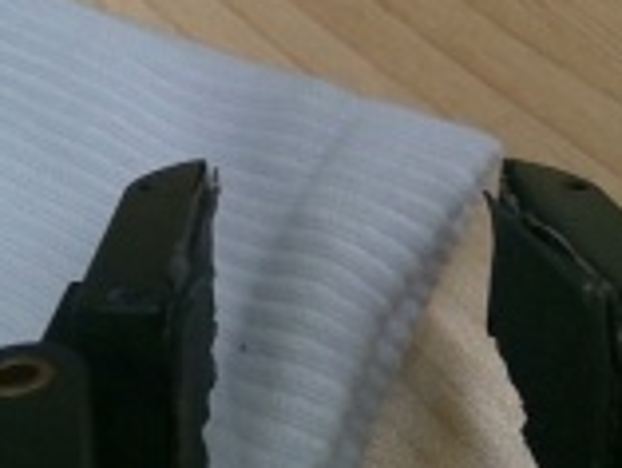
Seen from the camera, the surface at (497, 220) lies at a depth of 9.7 cm.
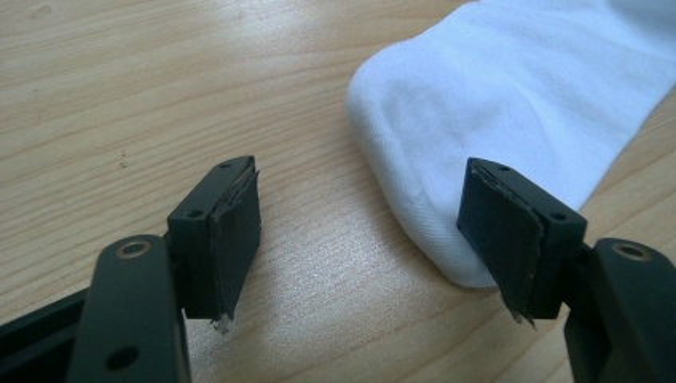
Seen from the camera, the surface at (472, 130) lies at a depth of 10.8 cm.
